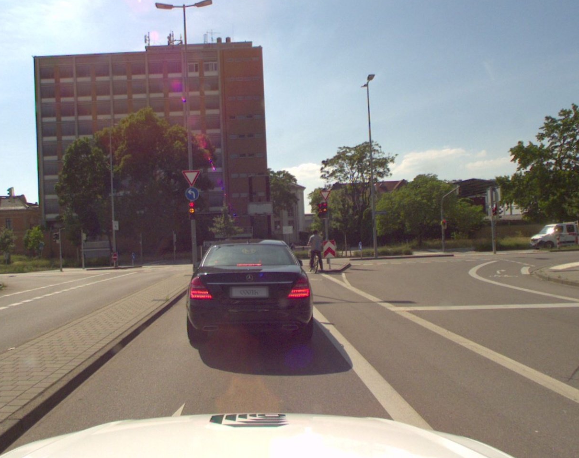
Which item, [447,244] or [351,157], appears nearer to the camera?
[447,244]

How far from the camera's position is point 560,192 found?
170 feet

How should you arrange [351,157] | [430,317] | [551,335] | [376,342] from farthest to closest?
[351,157]
[430,317]
[551,335]
[376,342]

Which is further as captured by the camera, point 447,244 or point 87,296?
point 447,244

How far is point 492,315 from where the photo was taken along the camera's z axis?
9101 mm

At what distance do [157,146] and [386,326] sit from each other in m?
54.8

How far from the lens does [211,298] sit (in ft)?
19.7

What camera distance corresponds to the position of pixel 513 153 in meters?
56.9

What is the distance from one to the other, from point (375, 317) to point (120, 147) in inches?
2181

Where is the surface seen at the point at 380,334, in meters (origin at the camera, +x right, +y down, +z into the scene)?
(1.35, 1.60, 7.34)

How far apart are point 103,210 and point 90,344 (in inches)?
2046

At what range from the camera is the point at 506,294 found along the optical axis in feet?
40.8

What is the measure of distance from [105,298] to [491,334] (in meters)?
9.47

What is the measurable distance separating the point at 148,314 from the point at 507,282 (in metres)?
11.4

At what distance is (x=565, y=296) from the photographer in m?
11.9

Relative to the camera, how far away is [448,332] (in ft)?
24.9

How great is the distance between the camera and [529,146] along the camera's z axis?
57.1 metres

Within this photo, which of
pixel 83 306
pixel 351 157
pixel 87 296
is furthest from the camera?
pixel 351 157

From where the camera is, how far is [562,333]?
7510 millimetres

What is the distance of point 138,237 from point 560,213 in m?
48.7

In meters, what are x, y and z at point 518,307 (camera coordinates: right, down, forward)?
(4.66, 1.61, 10.19)

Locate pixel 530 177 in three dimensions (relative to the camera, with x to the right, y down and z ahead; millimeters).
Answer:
(26698, -5697, 55694)

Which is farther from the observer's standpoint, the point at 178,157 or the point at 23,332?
the point at 178,157
